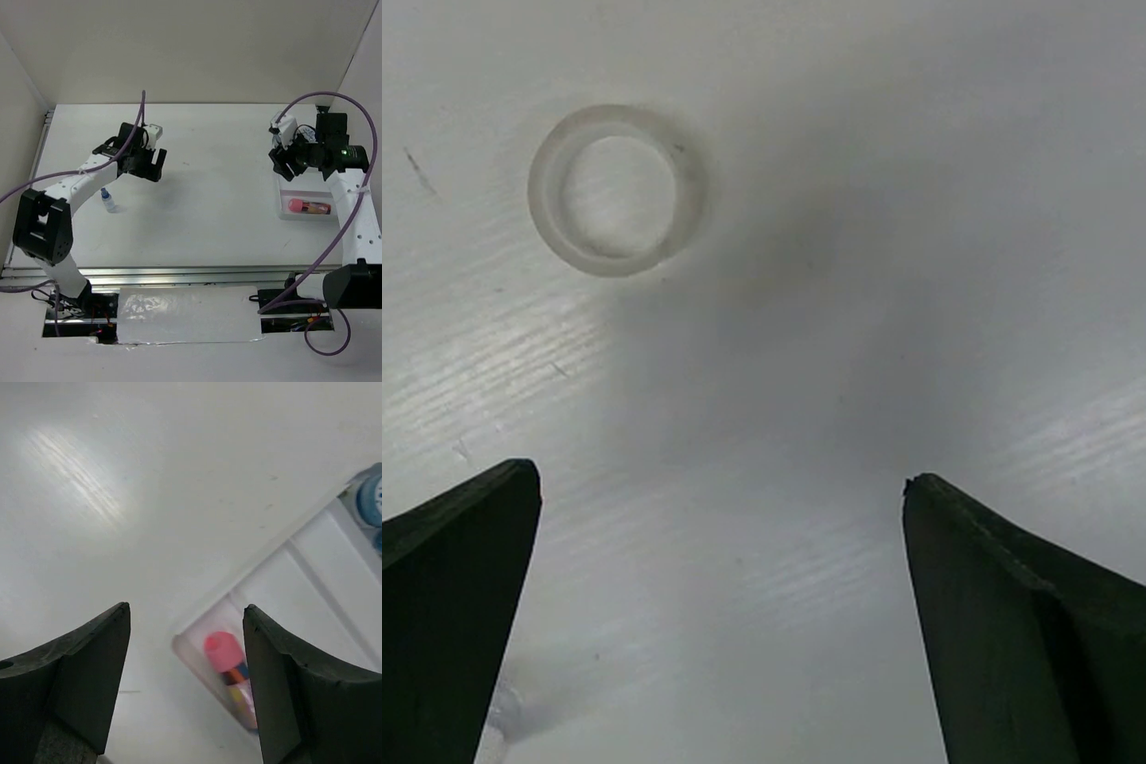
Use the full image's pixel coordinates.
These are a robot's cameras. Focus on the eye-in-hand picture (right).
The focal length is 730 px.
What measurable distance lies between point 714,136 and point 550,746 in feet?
0.753

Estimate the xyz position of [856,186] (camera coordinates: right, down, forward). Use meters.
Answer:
(0.030, -0.064, 0.240)

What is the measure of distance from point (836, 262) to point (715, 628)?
5.47 inches

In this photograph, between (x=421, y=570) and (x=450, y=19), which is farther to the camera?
(x=450, y=19)

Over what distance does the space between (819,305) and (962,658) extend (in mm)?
153

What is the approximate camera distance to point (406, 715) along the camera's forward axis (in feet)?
0.300

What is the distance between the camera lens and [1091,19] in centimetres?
23.5

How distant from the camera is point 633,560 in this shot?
25.7 centimetres

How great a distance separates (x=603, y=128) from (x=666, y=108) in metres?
0.021

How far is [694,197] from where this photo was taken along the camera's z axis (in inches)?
9.31

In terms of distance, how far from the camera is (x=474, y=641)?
0.115 metres

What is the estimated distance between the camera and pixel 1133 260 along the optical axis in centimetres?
25.0

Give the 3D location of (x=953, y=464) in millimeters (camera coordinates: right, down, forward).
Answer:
(68, 30, 259)

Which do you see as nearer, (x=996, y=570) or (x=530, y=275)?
(x=996, y=570)

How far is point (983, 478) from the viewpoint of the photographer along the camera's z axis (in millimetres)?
261

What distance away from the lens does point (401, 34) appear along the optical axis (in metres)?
0.222

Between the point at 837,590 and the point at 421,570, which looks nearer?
the point at 421,570
